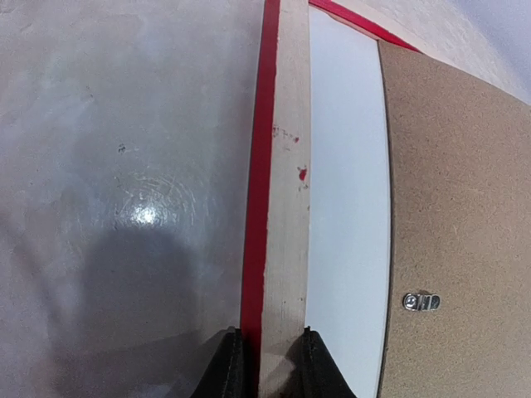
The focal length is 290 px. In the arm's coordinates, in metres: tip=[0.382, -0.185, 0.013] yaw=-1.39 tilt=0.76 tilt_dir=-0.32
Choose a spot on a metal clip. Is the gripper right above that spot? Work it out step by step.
Metal clip: pixel (413, 302)
Spot straight below the gripper: (269, 344)
Gap right in the image ~ 0.071 m
Gap up in the image ~ 0.006 m
Image right, in the arm's axes = (cos(yaw), sin(yaw)) = (cos(-1.39), sin(-1.39)) = (0.180, -0.984)
Image up, in the arm's axes = (-sin(yaw), cos(yaw)) = (0.984, 0.180)
Move = gap right * image right + gap up * image up = 0.071 * (0.180, -0.984) + 0.006 * (0.984, 0.180) = (0.019, -0.069) m
Target = tip + move = (0.382, -0.185) + (0.019, -0.069) = (0.401, -0.254) m
Distance to move = sqrt(0.019**2 + (-0.069)**2) = 0.072 m
Lined up (within 0.02 m)? 0.072 >= 0.02, so no
